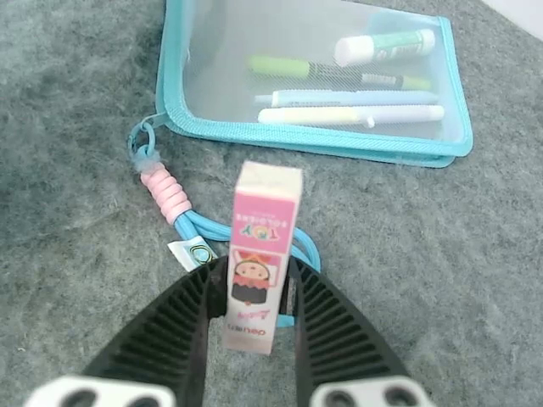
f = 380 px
Prompt: Compute the depth of the surface at (x=516, y=120) in camera coordinates. I need it in mm. Answer in JSON.
Response: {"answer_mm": 316}

Prompt: Farther one, the surface at (x=223, y=381) or the surface at (x=493, y=348)? Answer in JSON.
Response: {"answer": "surface at (x=493, y=348)"}

Prompt: Now determine: the surface at (x=246, y=268) or the surface at (x=338, y=192), which is farther from the camera? Answer in JSON.
Response: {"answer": "surface at (x=338, y=192)"}

Prompt: State how much farther from the camera the surface at (x=124, y=142) is than the surface at (x=120, y=369). I need it in mm. Answer in JSON.
Response: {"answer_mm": 133}

Prompt: Please estimate how far the surface at (x=246, y=268) lies from the surface at (x=223, y=381). I need it in mm. Answer in JSON.
Response: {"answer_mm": 92}

Prompt: What is the direct line distance between the surface at (x=124, y=142) and the surface at (x=338, y=192) in mm? Answer in JSON.
Response: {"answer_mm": 128}

Prompt: What is the Euclidean distance between the surface at (x=493, y=348) and the surface at (x=516, y=120) in mm? Answer in JSON.
Response: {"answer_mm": 192}

